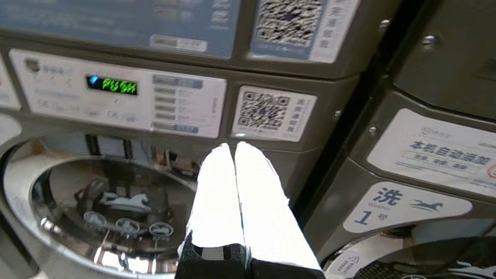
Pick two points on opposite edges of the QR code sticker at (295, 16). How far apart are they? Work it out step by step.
Actual size ~ 6.4 cm
Edge pixels: (259, 10), (318, 20)
Size in the image = sqrt((318 - 259)**2 + (20 - 10)**2) = 60 px
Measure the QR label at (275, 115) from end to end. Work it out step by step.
Actual size ~ 10.0 cm
Edge pixels: (236, 109), (307, 120)
Size in the image = sqrt((307 - 236)**2 + (120 - 109)**2) = 72 px
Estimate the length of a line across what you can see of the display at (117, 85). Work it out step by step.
Actual size ~ 6.7 cm
Edge pixels: (87, 81), (137, 89)
Size in the image = sqrt((137 - 87)**2 + (89 - 81)**2) = 51 px
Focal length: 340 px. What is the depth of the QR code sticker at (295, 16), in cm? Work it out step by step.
Distance = focal length * actual size / size in the image = 340 * 6.4 / 60 = 36.3 cm
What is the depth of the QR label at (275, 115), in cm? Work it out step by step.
Distance = focal length * actual size / size in the image = 340 * 10.0 / 72 = 47.2 cm
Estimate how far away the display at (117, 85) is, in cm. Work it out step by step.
Distance = focal length * actual size / size in the image = 340 * 6.7 / 51 = 44.7 cm
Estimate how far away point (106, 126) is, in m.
0.514
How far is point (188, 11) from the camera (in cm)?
36.3
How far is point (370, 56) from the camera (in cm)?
41.6
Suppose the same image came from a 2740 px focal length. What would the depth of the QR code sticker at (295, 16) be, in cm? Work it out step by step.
Distance = focal length * actual size / size in the image = 2740 * 6.4 / 60 = 292.3 cm
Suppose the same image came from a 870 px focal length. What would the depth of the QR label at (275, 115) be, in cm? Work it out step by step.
Distance = focal length * actual size / size in the image = 870 * 10.0 / 72 = 120.8 cm
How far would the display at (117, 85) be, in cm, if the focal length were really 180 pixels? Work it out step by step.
Distance = focal length * actual size / size in the image = 180 * 6.7 / 51 = 23.6 cm
